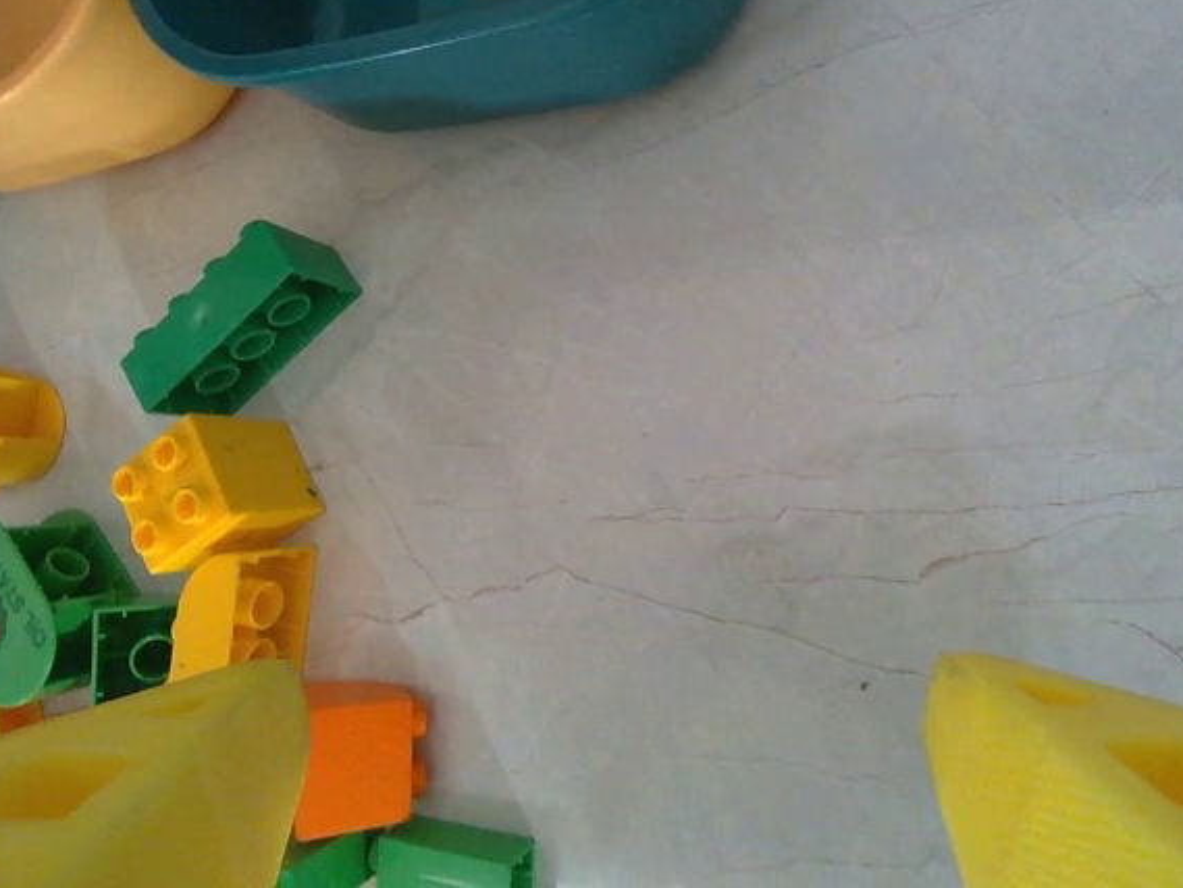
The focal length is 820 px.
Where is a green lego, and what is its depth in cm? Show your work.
Position in the image: (273, 294)
Opposite edges: (152, 411), (319, 243)
Span in the image = √((319 − 152)² + (411 − 243)²) = 237 px
Physical span ≈ 6.7 cm
Depth = focal length × physical span / span in the image = 820 × 6.7 / 237 = 23.2 cm
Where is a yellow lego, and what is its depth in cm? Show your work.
Position in the image: (223, 483)
Opposite edges: (188, 416), (237, 548)
Span in the image = √((237 − 188)² + (548 − 416)²) = 141 px
Physical span ≈ 3.9 cm
Depth = focal length × physical span / span in the image = 820 × 3.9 / 141 = 22.7 cm
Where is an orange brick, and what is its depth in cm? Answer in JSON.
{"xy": [366, 774], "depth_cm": 20.7}
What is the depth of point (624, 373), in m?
0.217
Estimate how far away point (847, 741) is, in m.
0.189
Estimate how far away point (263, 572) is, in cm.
23.0
